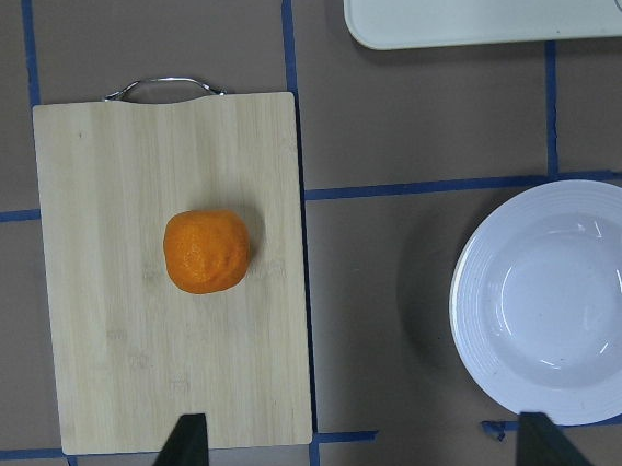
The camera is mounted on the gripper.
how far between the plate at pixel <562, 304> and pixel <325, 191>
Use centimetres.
25.2cm
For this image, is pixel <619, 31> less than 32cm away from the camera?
nope
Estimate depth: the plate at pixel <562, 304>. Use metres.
0.482m
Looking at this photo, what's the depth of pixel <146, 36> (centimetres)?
47.5cm
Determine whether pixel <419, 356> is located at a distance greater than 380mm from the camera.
yep
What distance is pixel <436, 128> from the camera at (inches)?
18.7in
